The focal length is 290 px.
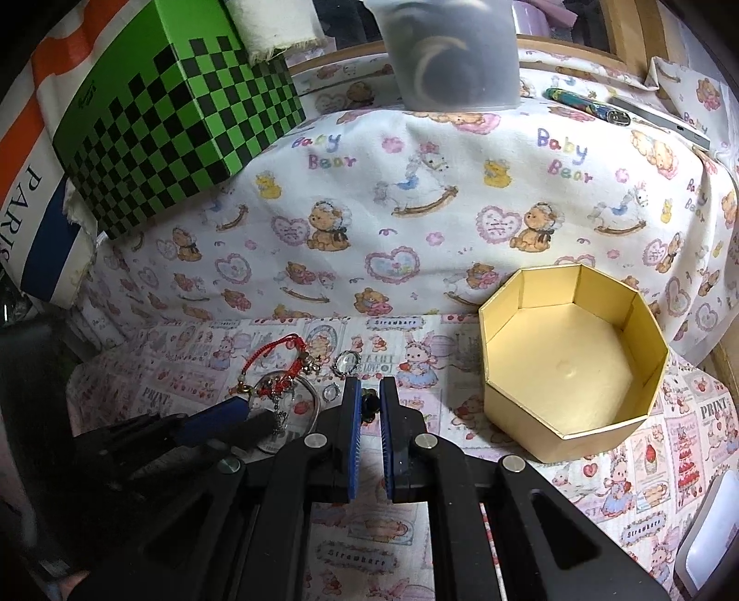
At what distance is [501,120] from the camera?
0.349 feet

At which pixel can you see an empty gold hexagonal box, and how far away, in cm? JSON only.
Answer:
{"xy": [573, 370], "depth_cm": 14.8}

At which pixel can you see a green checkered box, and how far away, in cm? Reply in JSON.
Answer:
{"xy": [184, 124], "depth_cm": 10.2}

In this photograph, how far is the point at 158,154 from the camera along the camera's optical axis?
115 mm

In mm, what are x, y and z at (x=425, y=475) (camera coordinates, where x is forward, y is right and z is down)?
(70, 16, 46)

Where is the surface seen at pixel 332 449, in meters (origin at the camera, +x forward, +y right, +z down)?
(0.078, -0.011, 0.041)

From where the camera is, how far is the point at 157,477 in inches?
3.29

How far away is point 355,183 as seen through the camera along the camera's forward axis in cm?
14.9

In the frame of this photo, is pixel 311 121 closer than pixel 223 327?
Yes

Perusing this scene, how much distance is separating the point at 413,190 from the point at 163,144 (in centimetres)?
15.2

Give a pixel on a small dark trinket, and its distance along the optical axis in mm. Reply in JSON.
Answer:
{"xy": [369, 405], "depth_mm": 124}

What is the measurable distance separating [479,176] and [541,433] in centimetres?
13.3

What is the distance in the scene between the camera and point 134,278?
24.7 cm

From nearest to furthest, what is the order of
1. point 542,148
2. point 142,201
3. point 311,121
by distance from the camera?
point 542,148 < point 142,201 < point 311,121

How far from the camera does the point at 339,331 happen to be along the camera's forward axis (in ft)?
0.744

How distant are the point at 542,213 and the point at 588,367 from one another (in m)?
0.104

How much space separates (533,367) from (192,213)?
0.871 ft

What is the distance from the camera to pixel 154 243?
0.202m

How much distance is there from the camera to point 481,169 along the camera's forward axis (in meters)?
0.128

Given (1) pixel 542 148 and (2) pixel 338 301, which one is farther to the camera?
(2) pixel 338 301
